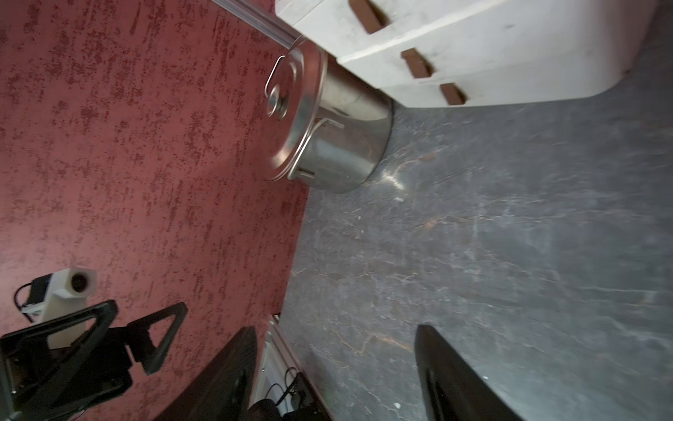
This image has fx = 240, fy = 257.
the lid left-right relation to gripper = left
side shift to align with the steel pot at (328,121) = 10 millimeters to the left
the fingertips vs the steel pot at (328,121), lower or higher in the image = lower
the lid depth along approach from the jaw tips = 378 millimeters
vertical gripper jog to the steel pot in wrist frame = 33 millimeters up
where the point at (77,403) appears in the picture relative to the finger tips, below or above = below
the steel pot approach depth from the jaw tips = 323 millimeters
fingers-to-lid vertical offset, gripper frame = 90 millimeters up
